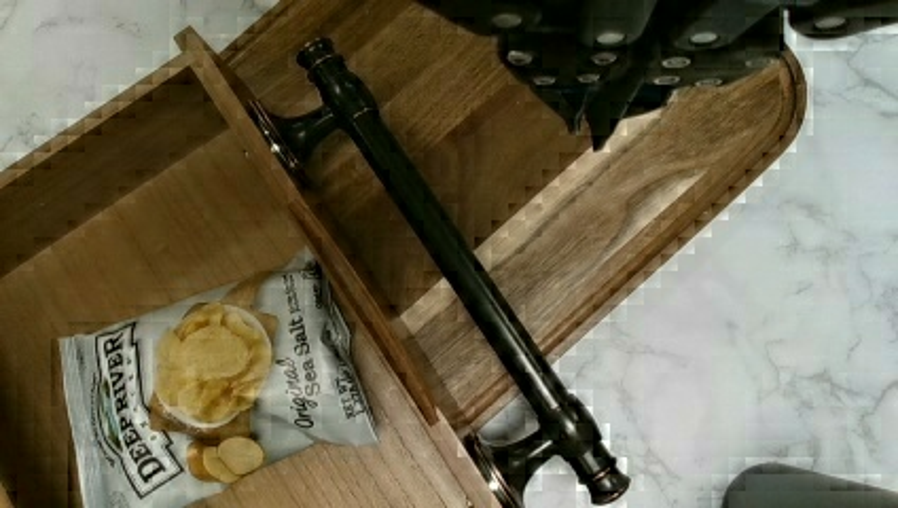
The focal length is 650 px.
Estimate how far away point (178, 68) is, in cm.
37.3
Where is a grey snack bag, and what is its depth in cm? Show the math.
Position in the image: (308, 403)
Edge pixels: (73, 433), (348, 345)
Apparent size = sqrt((348 - 73)**2 + (433 - 345)**2) = 289 px
Real size ~ 16.7 cm
Depth = focal length * real size / apparent size = 650 * 16.7 / 289 = 37.6 cm
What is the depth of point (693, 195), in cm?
44.1
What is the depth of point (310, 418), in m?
0.37
